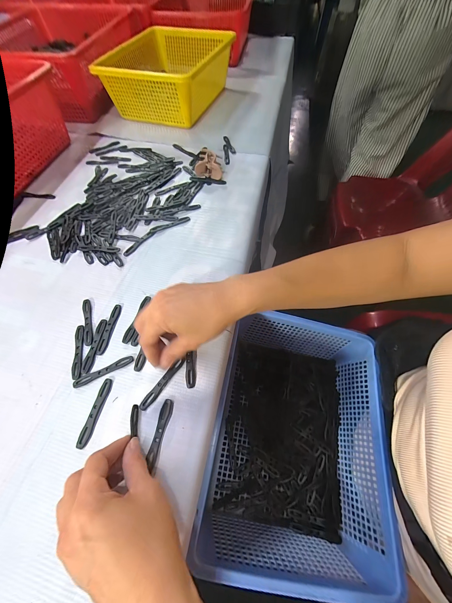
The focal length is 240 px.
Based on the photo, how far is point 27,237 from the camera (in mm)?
389

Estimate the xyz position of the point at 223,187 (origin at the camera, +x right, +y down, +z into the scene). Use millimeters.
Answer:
(-4, -213, 443)

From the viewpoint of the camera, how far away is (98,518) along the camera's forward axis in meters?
0.157

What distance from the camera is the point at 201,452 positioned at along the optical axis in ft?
0.777

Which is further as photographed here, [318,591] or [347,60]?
[347,60]

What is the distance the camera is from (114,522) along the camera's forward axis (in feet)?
0.519

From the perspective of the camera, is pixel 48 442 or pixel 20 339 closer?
pixel 48 442

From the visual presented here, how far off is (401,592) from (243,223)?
480mm

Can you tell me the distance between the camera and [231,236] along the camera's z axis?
0.379 m

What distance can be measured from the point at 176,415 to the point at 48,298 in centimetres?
24.3

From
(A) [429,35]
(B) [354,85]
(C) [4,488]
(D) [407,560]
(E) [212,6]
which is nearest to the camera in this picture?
(C) [4,488]

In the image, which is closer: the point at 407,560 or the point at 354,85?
the point at 407,560

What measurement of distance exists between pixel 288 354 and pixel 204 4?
1246mm

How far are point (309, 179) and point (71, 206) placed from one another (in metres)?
1.402

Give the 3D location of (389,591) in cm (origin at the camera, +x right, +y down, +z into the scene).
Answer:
(17.0, 30.1, 24.6)

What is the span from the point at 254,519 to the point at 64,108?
86.3 cm

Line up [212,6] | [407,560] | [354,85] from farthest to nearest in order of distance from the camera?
[354,85] → [212,6] → [407,560]

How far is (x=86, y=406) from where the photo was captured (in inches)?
10.23

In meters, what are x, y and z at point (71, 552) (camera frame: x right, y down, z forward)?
(-0.100, 0.161, 0.152)

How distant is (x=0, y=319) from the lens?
1.029 ft

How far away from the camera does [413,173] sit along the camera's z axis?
2.563 ft

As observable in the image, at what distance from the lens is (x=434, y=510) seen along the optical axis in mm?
163

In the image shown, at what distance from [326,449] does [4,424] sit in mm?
422
